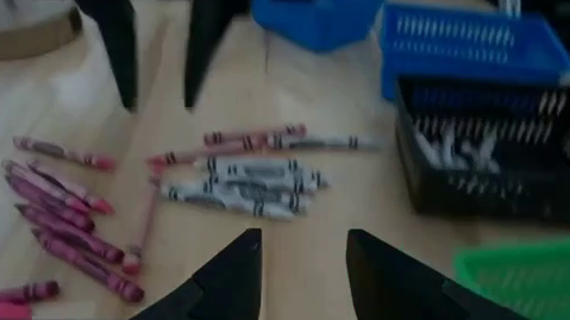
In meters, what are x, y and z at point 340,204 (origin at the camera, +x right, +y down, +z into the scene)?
(0.039, 0.031, 0.269)

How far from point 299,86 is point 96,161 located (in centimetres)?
20.2

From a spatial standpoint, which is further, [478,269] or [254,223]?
[254,223]

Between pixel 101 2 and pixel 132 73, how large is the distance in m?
0.04

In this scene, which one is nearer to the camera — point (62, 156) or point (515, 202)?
point (515, 202)

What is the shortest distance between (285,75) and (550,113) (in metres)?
0.24

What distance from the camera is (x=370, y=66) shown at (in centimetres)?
42.9

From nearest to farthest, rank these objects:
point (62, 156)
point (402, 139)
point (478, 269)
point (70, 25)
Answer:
point (478, 269)
point (402, 139)
point (62, 156)
point (70, 25)

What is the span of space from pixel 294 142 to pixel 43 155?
0.20 m

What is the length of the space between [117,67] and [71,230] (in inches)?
4.32

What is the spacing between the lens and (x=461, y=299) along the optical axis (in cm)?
6.6

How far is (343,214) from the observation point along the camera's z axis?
26.2 cm

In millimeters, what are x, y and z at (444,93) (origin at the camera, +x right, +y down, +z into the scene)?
(121, -51, 301)

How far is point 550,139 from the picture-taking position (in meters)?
0.32

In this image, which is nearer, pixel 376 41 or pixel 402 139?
pixel 402 139

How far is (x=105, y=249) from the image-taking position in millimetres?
224

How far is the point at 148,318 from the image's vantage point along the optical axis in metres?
0.06

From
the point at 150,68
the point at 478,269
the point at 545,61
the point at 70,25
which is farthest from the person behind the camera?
the point at 70,25

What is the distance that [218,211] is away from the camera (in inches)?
10.22

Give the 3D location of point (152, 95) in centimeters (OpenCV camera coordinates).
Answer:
(-12.7, -6.1, 37.0)

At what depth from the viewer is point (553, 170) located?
0.30 m

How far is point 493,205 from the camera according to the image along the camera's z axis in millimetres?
243

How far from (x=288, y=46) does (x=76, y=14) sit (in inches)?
10.30
